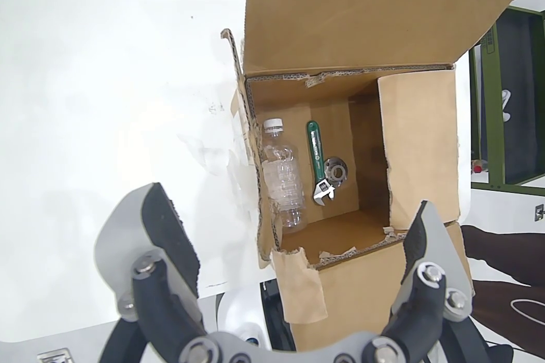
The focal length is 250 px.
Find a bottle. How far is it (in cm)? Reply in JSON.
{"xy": [280, 168], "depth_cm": 39.8}
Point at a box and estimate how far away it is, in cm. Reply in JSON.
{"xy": [356, 39], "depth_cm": 25.1}
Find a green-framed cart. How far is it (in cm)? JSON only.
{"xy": [492, 138], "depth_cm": 88.6}
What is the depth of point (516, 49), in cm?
89.6
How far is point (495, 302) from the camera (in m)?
0.813
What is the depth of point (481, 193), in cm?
158.2
